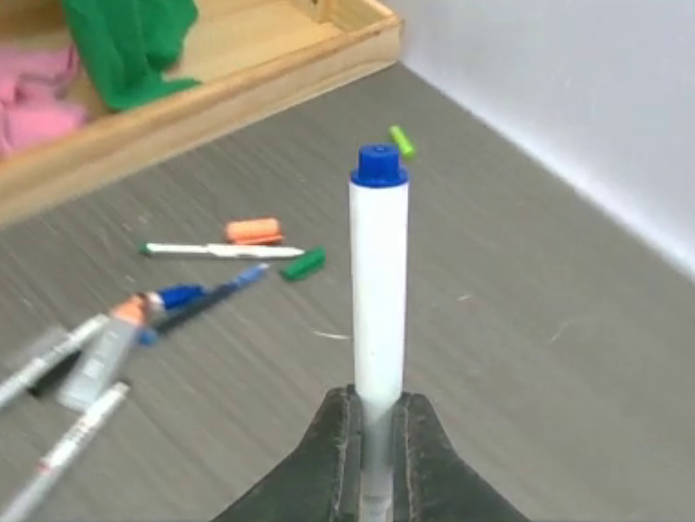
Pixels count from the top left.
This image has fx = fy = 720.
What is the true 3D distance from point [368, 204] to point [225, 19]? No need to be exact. 76 cm
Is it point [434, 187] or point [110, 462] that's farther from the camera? Point [434, 187]
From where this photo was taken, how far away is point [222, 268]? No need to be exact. 58 cm
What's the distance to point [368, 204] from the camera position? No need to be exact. 12 cm
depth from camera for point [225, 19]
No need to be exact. 82 cm
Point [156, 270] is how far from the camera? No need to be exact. 57 cm
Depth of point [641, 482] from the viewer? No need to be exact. 51 cm
